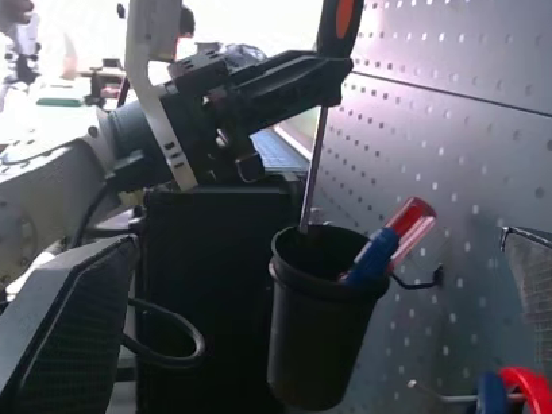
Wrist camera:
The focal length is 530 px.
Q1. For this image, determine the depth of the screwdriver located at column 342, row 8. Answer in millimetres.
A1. 275mm.

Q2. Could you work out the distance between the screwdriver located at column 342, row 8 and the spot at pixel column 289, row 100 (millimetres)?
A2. 54mm.

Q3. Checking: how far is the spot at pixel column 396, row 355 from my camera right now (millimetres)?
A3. 452mm.

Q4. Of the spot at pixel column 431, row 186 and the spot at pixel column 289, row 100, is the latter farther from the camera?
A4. No.

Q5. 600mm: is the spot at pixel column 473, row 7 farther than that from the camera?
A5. No.

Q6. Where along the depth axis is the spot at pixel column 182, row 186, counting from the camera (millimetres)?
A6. 276mm.

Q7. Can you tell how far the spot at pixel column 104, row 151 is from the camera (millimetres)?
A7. 290mm.

